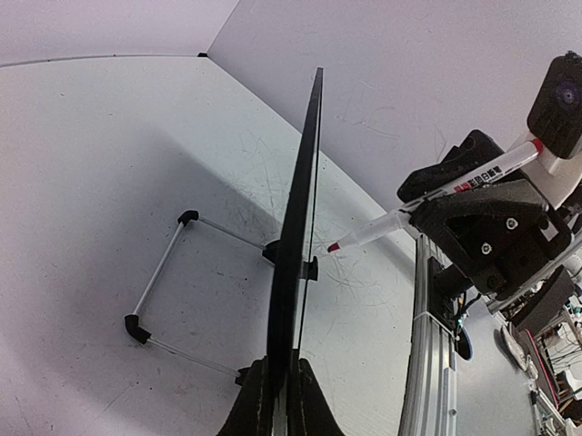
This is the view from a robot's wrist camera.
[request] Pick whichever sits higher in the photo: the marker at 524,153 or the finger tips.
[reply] the marker at 524,153
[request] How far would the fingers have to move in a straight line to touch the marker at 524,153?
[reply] about 155 millimetres
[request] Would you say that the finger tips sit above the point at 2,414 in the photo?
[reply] yes
